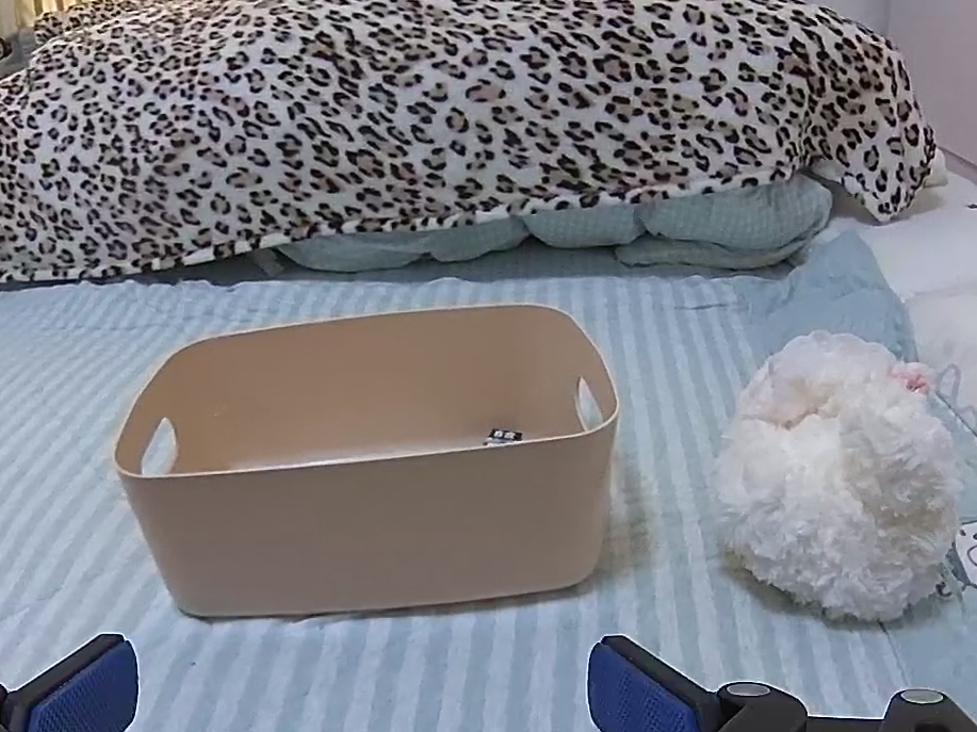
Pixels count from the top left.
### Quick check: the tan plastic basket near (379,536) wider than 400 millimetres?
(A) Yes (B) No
B

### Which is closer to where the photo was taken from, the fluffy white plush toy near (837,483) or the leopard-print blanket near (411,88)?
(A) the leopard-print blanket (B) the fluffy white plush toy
B

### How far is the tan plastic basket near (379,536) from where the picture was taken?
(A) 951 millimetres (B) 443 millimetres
B

